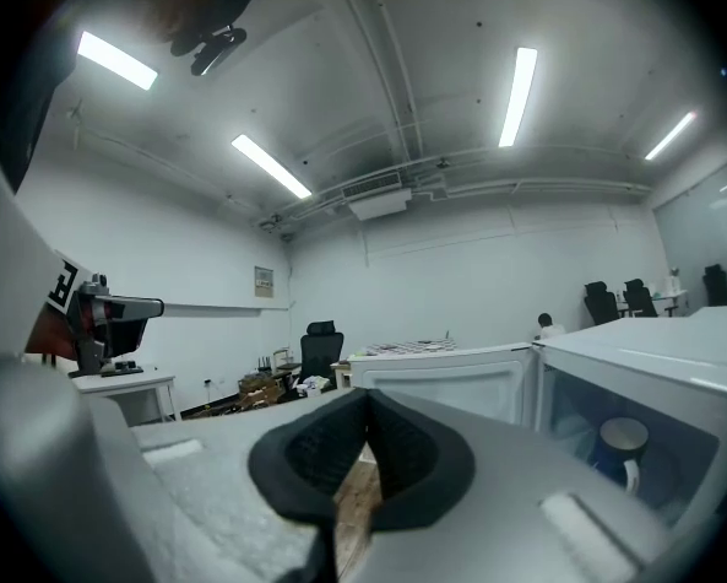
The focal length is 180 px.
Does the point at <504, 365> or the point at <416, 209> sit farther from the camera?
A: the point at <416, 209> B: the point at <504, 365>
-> A: the point at <416, 209>
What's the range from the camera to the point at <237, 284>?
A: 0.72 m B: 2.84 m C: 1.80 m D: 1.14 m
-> B: 2.84 m
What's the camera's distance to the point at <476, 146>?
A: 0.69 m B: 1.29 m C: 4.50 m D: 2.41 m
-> D: 2.41 m
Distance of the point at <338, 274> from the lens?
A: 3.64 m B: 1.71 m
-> A: 3.64 m
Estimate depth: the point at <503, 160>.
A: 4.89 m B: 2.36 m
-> B: 2.36 m
